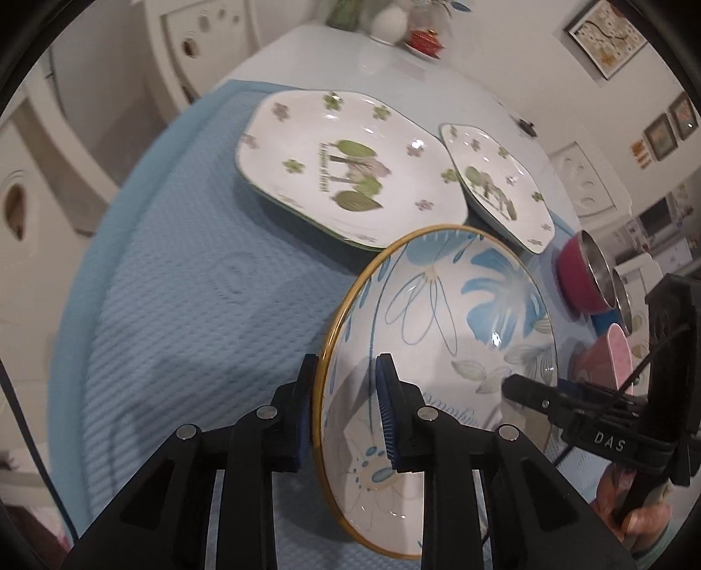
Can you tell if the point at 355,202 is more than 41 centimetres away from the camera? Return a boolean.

false

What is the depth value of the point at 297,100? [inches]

The point at 297,100 sits about 7.7 inches away.

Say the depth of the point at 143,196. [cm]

Maybe 14.4 centimetres.

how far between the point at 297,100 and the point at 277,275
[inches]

About 6.6 inches.

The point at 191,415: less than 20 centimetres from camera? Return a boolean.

true

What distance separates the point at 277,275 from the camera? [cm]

Estimated at 16.1 centimetres.

